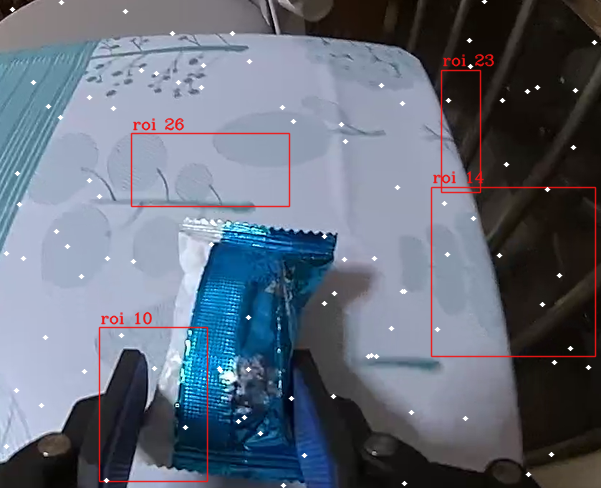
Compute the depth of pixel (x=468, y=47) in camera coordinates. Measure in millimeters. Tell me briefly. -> It's roughly 466 mm from the lens.
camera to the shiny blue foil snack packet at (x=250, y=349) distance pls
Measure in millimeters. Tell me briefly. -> 108 mm, roughly.
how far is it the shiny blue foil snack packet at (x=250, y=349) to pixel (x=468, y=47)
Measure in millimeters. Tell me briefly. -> About 496 mm apart.
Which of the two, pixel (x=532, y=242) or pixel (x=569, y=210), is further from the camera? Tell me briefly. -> Pixel (x=532, y=242) is further away.
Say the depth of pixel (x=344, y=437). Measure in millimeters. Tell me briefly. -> About 81 mm from the camera.
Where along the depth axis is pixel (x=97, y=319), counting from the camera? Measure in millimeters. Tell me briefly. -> Its depth is about 139 mm.
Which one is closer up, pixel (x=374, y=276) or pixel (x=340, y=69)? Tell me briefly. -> pixel (x=374, y=276)
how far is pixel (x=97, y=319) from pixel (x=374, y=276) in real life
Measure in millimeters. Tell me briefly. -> Somewhere around 101 mm.
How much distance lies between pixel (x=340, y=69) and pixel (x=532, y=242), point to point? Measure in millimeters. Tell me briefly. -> Estimated: 280 mm.
